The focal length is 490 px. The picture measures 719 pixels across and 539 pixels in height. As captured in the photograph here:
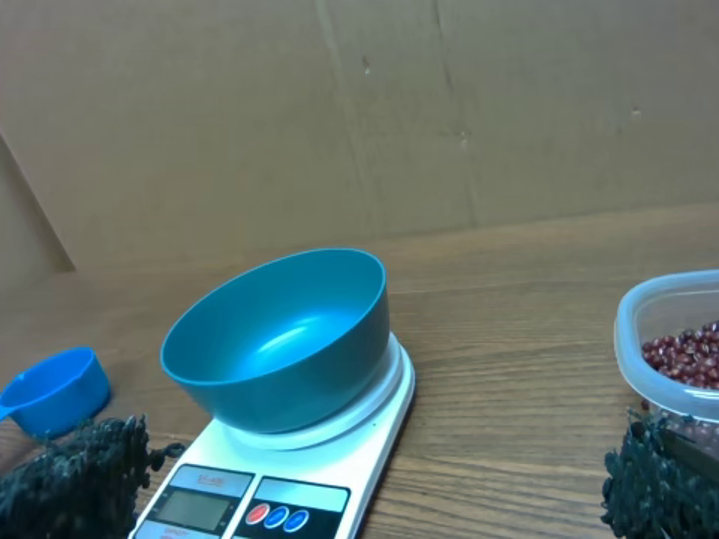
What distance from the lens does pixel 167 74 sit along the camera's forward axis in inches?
27.66

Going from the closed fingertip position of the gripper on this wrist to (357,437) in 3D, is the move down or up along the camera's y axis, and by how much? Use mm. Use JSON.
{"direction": "down", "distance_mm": 79}

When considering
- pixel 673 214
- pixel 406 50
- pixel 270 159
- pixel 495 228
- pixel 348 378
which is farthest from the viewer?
pixel 270 159

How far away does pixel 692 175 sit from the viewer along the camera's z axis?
51.5cm

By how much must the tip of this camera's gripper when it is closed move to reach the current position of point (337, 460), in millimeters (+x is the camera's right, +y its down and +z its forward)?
(-18, 89, 220)

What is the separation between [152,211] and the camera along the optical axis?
0.839 meters

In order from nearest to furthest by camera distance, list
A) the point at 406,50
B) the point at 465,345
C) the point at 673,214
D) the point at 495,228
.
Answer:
the point at 465,345 → the point at 673,214 → the point at 406,50 → the point at 495,228

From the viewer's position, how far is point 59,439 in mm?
473

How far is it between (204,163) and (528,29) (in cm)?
49.3

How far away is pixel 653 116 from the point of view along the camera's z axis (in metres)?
0.505

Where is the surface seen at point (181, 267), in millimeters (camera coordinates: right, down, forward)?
(-300, -4, 842)

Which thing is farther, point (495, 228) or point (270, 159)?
point (270, 159)

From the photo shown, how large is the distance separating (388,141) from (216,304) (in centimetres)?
33.3

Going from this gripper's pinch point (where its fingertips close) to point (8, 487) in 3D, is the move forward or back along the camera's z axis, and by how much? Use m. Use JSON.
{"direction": "back", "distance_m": 0.027}

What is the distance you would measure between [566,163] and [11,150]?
3.069ft

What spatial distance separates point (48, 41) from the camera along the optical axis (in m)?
0.752

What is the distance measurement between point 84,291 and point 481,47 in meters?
0.761

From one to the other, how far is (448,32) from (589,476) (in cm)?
47.5

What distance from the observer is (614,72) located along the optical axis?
19.69 inches

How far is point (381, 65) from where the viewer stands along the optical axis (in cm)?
58.8

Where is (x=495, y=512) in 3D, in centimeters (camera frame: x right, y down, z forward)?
(7.8, 13.9, 27.3)

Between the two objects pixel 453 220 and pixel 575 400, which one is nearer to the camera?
pixel 575 400

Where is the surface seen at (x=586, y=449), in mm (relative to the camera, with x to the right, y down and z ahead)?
(140, 111, 291)

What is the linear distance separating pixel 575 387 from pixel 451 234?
1.085 ft

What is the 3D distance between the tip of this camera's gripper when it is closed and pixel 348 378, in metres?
0.219

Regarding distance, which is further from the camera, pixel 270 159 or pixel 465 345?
pixel 270 159

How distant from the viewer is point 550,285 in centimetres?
46.1
